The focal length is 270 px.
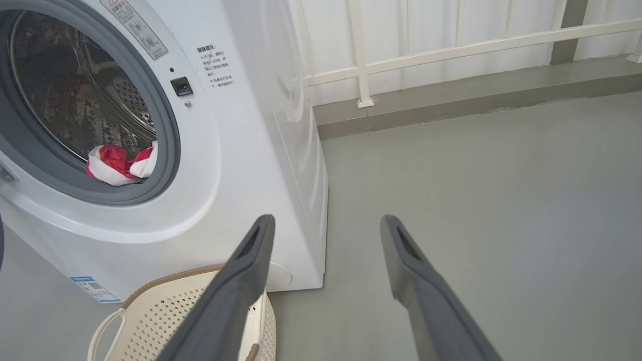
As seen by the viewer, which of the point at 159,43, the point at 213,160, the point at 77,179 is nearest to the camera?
the point at 159,43

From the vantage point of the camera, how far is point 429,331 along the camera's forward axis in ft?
0.203

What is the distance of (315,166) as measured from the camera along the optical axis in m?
0.693

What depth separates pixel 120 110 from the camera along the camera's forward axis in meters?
0.759

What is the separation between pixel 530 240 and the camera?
1.932 ft

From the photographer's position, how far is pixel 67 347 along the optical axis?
0.595 metres

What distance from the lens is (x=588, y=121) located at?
92.1cm

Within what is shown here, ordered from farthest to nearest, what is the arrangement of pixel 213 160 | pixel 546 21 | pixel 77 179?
pixel 546 21
pixel 77 179
pixel 213 160

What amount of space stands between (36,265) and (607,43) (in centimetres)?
246.8

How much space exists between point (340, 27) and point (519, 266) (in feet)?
3.583

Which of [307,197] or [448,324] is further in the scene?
[307,197]

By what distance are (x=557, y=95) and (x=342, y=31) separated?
0.904m

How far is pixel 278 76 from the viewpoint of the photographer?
46.1 centimetres

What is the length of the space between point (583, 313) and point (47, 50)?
1196 millimetres

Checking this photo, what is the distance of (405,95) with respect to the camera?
1.290 metres

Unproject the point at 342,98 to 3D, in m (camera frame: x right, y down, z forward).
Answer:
(0.105, -0.407, 1.372)

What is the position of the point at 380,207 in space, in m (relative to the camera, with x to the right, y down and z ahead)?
(0.173, 0.080, 0.781)

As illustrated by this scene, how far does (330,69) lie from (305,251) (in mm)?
1006

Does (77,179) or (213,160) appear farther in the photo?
(77,179)

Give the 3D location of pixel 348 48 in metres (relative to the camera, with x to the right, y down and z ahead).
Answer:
(0.119, -0.578, 1.219)

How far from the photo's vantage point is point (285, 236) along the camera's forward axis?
1.564 feet

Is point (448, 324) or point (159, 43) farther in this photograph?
point (159, 43)

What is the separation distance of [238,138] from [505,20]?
4.141ft
